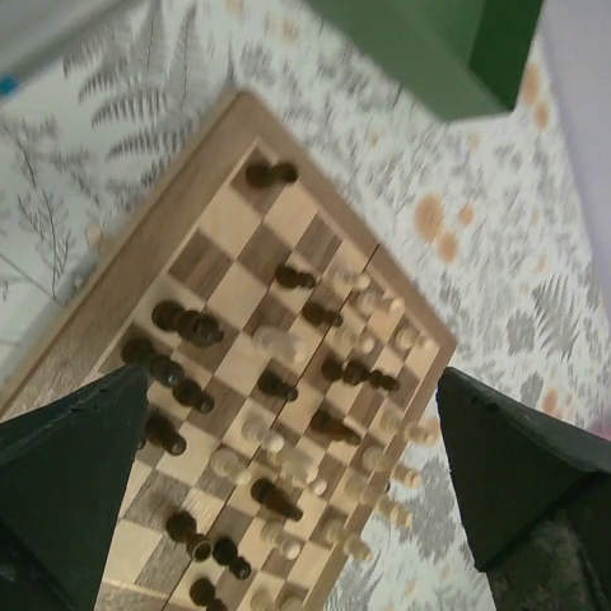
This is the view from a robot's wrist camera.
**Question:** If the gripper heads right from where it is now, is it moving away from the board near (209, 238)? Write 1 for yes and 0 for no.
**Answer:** 1

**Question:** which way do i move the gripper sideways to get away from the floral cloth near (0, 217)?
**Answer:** Right.

